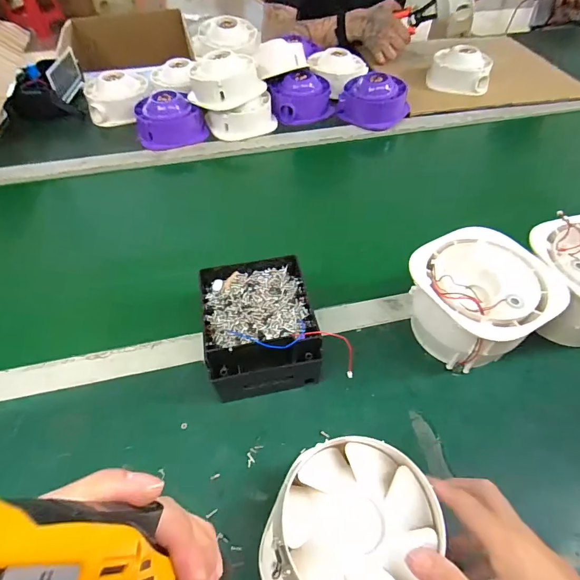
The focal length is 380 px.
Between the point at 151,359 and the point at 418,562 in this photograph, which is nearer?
the point at 418,562

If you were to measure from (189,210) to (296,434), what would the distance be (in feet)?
2.108

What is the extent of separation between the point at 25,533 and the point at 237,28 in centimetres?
101.5

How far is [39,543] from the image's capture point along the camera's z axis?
9.1 centimetres

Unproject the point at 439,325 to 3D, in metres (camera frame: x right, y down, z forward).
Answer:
(0.170, 0.041, 0.431)

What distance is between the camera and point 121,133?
87.7cm

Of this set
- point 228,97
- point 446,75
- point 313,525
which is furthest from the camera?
point 446,75

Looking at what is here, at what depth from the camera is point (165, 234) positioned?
0.899 meters

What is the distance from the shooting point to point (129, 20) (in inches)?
57.79

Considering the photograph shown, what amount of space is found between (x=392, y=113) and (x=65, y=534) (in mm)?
885

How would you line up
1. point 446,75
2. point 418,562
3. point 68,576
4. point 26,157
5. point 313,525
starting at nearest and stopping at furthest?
point 68,576 → point 418,562 → point 313,525 → point 26,157 → point 446,75

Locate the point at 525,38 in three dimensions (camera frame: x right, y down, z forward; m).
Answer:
(1.082, -1.152, 1.738)

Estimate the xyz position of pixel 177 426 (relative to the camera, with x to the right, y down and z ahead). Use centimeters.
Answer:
(-11.8, 14.4, 39.9)

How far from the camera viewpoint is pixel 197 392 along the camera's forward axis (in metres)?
0.417

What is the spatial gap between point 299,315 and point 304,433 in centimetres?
12.4

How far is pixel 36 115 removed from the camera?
79.2 centimetres

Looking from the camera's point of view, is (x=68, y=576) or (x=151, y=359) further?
(x=151, y=359)

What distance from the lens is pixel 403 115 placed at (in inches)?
32.57

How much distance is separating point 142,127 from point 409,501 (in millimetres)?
750

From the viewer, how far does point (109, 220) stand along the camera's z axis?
84.7cm

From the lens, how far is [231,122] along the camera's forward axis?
75.5 cm

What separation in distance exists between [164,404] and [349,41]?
104.9 centimetres

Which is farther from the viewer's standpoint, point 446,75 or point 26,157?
point 446,75
